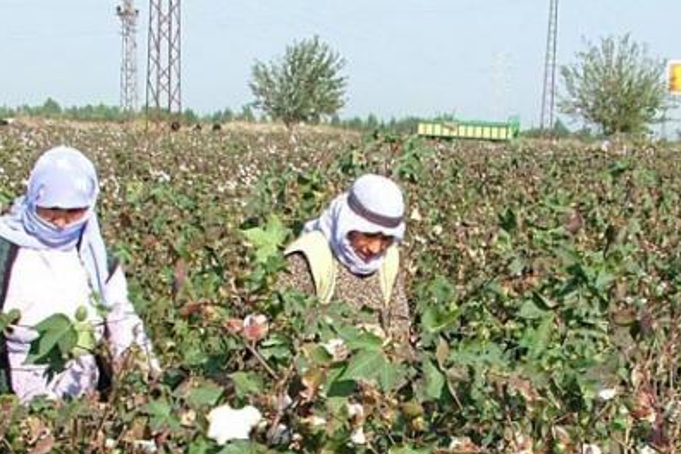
the woman picking cotton located at column 35, row 288 camera range (m) ... 4.70
depth at the white headscarf located at column 59, row 193 (m) ... 4.72
